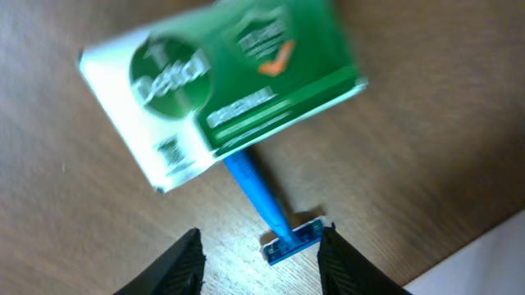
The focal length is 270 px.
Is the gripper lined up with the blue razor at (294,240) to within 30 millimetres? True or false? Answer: false
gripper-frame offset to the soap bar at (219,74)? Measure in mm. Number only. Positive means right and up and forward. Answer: [-14, 55, 19]
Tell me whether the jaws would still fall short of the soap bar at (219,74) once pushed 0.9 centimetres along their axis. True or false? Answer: true
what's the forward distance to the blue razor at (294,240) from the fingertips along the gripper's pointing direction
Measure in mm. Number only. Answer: 41
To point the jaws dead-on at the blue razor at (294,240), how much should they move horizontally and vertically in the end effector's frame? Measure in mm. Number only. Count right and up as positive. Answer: [18, -40]
